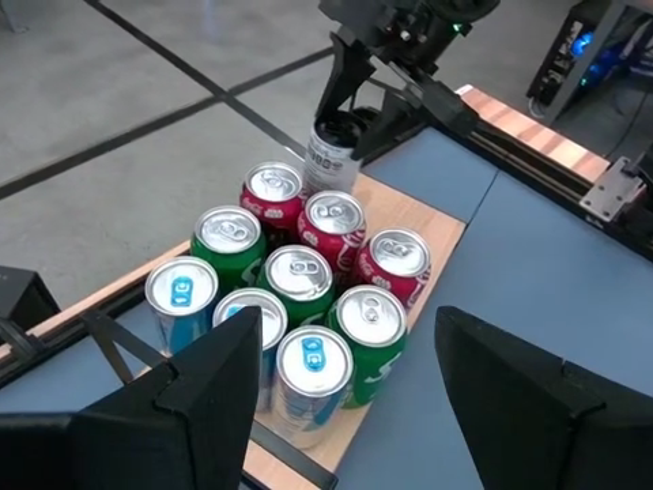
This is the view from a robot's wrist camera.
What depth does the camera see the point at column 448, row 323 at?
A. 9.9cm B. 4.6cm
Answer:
A. 9.9cm
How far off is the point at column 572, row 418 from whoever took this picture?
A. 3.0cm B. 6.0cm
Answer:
B. 6.0cm
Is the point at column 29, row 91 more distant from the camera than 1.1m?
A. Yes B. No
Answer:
A. Yes
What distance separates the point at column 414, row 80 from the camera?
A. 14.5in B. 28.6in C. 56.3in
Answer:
A. 14.5in
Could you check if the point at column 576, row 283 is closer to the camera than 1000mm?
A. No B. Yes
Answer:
B. Yes
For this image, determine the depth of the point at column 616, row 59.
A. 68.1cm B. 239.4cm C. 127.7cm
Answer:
B. 239.4cm
